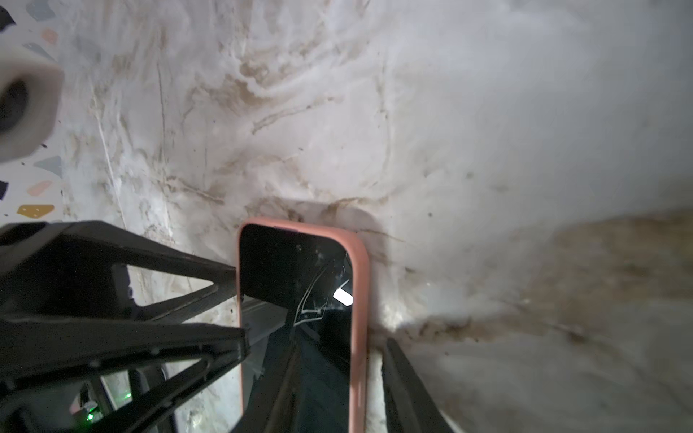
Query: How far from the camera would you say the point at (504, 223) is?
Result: Roughly 0.07 m.
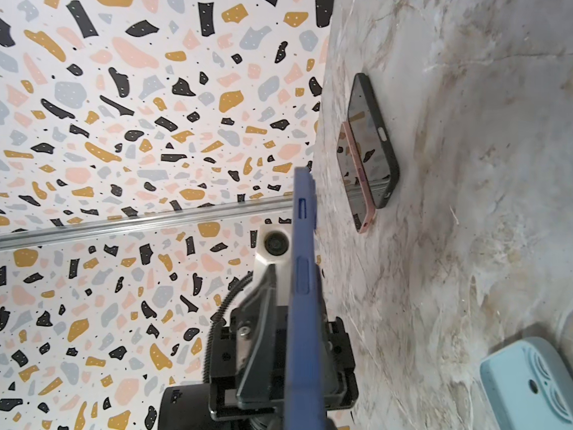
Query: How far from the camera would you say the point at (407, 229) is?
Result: Roughly 0.35 m.
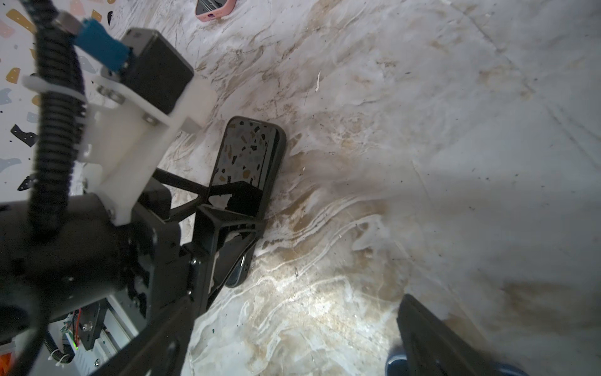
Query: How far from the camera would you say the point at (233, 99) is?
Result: Roughly 0.25 m.
